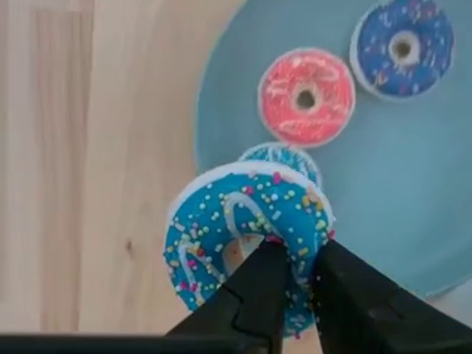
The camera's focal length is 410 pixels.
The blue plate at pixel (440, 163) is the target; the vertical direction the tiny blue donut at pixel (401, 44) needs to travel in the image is down.
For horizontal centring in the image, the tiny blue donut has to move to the left.
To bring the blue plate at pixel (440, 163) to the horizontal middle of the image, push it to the left.
